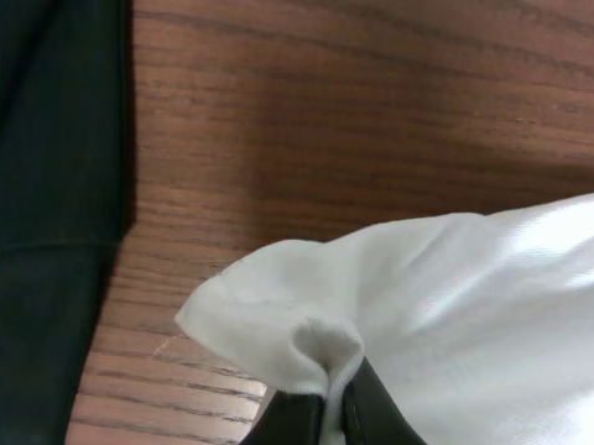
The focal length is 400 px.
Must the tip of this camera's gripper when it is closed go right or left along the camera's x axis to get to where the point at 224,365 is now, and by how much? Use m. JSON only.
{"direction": "left", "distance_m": 0.034}

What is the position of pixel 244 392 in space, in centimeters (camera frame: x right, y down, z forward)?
(-2.0, 6.4, 15.3)

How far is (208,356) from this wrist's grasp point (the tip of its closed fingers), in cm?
7.3

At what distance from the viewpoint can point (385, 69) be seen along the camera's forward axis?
140mm

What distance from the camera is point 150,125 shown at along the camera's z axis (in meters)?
0.15

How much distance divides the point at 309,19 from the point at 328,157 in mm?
49

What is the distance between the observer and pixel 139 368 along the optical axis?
0.16 metres

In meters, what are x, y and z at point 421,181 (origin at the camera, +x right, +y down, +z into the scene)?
(0.045, -0.015, 0.141)

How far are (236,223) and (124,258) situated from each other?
1.75 inches

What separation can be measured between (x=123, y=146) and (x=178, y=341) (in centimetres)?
7.5

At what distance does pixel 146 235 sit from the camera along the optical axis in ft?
0.50

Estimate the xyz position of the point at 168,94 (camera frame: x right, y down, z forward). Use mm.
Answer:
(-46, -46, 149)

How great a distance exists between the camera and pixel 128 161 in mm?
152

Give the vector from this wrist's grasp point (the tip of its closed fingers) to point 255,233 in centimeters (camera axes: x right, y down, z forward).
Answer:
(-2.2, -3.0, 5.4)

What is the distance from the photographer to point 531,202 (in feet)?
0.45

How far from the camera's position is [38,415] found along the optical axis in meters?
0.16

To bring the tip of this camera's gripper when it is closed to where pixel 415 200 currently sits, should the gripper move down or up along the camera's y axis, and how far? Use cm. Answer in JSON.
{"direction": "up", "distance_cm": 4.2}

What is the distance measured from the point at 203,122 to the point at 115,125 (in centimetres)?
3.1

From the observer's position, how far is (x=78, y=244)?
15.1 centimetres

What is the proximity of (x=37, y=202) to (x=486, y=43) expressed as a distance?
0.555 ft

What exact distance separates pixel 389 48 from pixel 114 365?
0.509 feet

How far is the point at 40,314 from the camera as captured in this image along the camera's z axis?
15.4 cm
